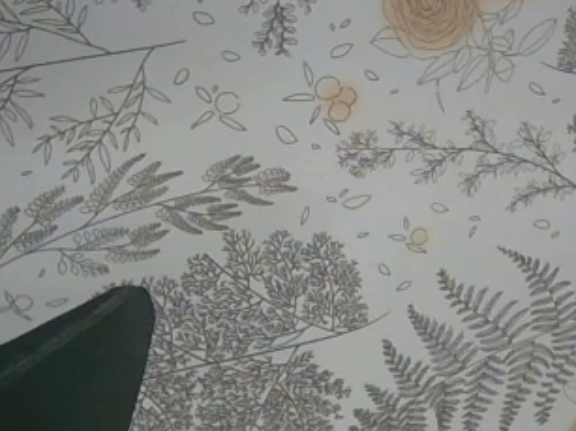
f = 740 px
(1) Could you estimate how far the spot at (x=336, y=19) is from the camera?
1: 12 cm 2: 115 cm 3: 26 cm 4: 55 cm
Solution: 3
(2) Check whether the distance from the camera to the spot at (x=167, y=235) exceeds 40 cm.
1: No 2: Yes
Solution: 1
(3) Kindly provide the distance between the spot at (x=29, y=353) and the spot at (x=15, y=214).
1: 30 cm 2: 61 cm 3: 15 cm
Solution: 3
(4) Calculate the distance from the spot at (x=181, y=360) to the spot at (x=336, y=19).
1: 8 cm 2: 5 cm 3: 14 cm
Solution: 3
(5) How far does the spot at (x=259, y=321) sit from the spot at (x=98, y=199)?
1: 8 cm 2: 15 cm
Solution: 1
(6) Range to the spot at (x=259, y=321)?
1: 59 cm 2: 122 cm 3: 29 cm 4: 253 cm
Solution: 3
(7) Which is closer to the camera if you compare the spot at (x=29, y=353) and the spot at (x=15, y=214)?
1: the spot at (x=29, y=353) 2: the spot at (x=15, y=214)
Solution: 1
